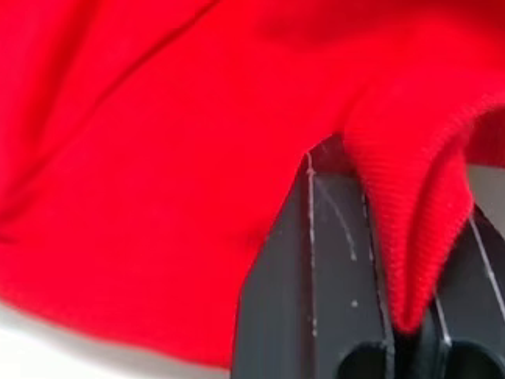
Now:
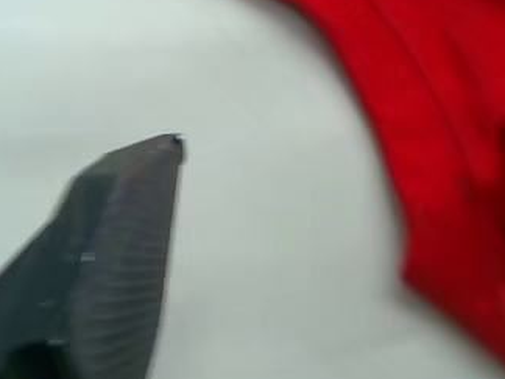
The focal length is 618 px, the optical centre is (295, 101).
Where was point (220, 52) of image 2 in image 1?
out of view
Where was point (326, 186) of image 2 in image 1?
out of view
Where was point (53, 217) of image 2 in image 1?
on the gripper
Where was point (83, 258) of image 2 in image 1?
on the gripper
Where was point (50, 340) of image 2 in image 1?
on the gripper
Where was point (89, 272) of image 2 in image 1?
on the gripper
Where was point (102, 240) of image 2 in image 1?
on the gripper
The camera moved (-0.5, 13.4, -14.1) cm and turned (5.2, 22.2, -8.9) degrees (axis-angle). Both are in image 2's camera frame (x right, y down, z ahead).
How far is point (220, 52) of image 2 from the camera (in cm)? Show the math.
In image 1: out of view, so can't triangulate
Depth ≈ 16.0 cm
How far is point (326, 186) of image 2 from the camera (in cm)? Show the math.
In image 1: out of view, so can't triangulate
Depth ≈ 13.8 cm
